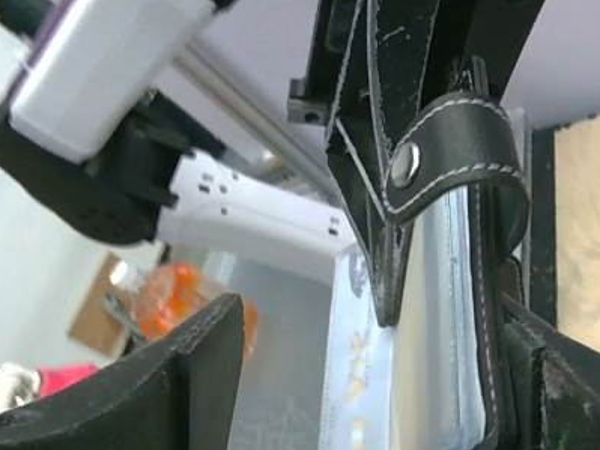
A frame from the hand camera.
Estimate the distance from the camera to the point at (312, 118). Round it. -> Approximately 24 centimeters.
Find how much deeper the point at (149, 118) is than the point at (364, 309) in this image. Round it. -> Approximately 28 centimeters.
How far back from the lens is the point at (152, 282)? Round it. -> Approximately 77 centimeters.
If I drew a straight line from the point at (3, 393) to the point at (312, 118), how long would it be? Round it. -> Approximately 97 centimeters.
